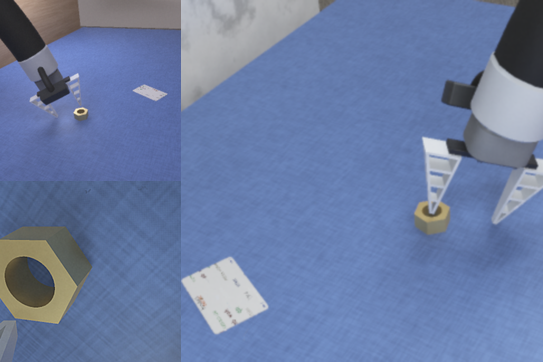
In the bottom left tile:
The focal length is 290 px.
Guess how far the nut seen at column 23, row 282 is from the lens. Give it in millimeters. Digits only. Answer: 115
Guess how far the spot at pixel column 143, row 358 is from the lens. Give it in millimeters. Digits only. Answer: 122
Guess how far the spot at pixel column 50, row 225 is from the lens. Give it in millimeters. Digits only. Answer: 110
